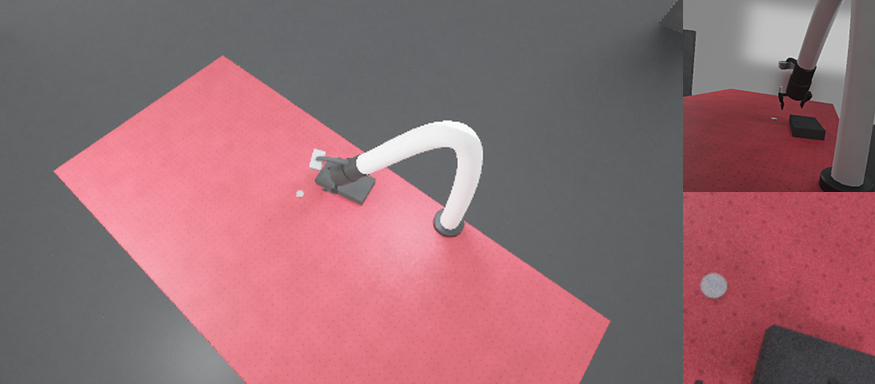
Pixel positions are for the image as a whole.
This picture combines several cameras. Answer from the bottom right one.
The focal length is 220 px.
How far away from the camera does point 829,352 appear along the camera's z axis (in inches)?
6.76

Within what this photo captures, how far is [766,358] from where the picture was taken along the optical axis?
0.16 m

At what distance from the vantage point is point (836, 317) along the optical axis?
0.22 m

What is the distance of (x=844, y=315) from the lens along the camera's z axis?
0.22 meters

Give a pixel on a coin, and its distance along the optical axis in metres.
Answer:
(713, 286), 0.193 metres

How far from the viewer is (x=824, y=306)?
21.8 cm

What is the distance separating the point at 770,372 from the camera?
154mm

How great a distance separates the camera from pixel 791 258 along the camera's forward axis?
225 mm

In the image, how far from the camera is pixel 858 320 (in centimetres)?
22.3
